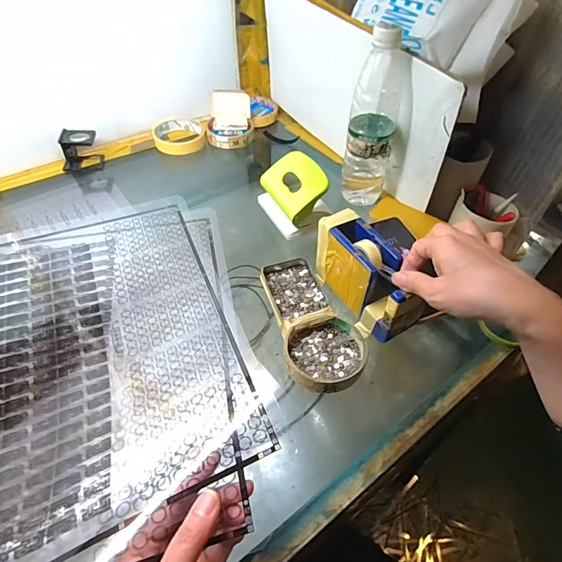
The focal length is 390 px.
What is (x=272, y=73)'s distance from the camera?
29.29 inches

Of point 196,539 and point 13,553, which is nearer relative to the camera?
point 196,539

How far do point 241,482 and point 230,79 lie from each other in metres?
0.69

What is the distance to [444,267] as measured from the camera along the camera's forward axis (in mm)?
302

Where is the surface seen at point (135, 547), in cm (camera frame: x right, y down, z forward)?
(-9.2, 17.3, 26.0)

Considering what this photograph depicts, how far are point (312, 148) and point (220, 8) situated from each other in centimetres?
27.1

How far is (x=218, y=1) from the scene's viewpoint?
648mm

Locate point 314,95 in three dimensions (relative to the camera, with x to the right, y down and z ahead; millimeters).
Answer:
(62, -326, 676)

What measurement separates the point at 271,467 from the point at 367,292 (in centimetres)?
26.3

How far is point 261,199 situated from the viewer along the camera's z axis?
568 millimetres

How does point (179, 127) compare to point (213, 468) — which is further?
point (179, 127)

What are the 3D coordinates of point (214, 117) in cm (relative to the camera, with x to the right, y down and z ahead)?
(-11.5, -29.3, 70.5)

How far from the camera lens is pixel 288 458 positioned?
50.3 cm

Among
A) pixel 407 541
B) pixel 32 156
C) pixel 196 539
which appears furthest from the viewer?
pixel 407 541

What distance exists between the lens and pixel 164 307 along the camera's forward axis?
1.474ft

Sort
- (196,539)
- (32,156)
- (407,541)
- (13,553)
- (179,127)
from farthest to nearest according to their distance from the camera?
(407,541)
(179,127)
(32,156)
(13,553)
(196,539)

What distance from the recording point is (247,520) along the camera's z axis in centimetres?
26.8

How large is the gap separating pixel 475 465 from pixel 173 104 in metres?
1.15

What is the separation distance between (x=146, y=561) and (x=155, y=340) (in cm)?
20.0

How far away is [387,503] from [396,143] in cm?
92.4

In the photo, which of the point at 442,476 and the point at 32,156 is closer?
the point at 32,156

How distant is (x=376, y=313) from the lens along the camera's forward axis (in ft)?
1.33

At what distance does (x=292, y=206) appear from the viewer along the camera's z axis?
19.99 inches
